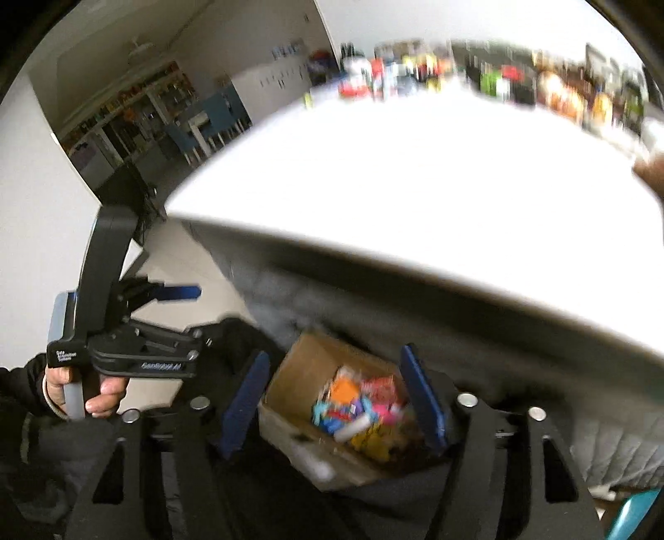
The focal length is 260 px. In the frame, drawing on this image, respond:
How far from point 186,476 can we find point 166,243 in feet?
8.335

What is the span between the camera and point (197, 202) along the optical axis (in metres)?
0.293

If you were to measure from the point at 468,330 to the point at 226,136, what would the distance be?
4.398 metres

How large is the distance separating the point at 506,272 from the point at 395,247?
0.220ft

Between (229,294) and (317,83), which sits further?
(317,83)

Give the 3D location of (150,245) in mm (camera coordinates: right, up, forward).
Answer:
(-1903, 439, 2114)

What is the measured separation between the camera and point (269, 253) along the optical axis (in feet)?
0.815

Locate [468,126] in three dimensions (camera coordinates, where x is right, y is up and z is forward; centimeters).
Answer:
(15.2, 18.3, 21.8)

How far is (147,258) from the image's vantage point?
78.44 inches

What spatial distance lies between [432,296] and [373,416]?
529mm

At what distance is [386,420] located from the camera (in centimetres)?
56.6

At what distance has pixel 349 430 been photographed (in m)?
0.578

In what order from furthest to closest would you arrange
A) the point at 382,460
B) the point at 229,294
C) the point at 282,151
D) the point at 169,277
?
1. the point at 169,277
2. the point at 229,294
3. the point at 382,460
4. the point at 282,151

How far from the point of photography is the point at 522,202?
0.450ft

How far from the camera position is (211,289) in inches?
56.04

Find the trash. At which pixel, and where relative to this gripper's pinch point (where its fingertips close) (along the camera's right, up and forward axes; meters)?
[357, 407], offset (0.057, -0.272, 0.478)

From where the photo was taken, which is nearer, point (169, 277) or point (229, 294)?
point (229, 294)

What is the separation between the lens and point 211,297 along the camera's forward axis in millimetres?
1384
